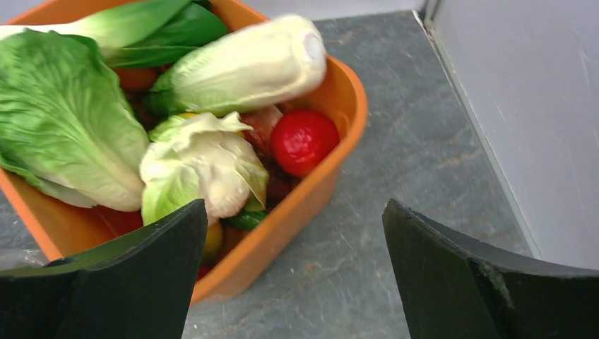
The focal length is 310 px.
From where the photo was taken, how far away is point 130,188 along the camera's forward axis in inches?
11.68

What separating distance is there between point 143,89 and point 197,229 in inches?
13.84

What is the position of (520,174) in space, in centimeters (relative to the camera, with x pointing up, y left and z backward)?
(-0.5, -29.5, -40.1)

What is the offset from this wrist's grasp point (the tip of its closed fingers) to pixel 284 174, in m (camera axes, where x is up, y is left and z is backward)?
(0.012, 0.014, -0.198)

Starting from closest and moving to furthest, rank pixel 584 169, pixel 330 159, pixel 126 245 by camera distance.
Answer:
pixel 126 245
pixel 330 159
pixel 584 169

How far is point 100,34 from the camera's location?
320 mm

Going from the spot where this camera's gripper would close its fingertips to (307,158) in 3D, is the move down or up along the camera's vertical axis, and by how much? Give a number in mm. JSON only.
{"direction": "up", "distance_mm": 29}

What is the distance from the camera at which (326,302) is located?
34.2 centimetres

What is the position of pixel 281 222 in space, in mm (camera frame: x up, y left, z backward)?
(-37, 12, -217)

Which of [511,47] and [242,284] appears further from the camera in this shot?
[511,47]

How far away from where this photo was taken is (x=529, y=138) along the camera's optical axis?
384 mm

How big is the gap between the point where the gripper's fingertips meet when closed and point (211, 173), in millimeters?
147

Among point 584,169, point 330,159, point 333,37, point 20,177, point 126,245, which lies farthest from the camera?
point 333,37

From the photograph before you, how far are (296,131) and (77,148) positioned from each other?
198 mm

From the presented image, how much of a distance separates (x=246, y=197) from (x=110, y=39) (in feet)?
0.744

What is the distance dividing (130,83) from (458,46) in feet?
1.671

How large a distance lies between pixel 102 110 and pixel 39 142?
0.174 ft

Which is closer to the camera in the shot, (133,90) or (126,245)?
(126,245)

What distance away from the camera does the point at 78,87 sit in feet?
0.833

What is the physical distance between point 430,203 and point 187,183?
295 millimetres

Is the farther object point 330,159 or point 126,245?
point 330,159

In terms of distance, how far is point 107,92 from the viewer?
0.891 ft

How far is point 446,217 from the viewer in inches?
14.96

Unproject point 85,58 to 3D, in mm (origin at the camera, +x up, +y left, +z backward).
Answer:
(96, 183, -260)

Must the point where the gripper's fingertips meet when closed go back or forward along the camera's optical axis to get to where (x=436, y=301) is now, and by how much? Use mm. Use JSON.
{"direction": "back", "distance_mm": 57}

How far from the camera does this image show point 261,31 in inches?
10.25

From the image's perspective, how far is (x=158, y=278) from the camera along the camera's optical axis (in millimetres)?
97
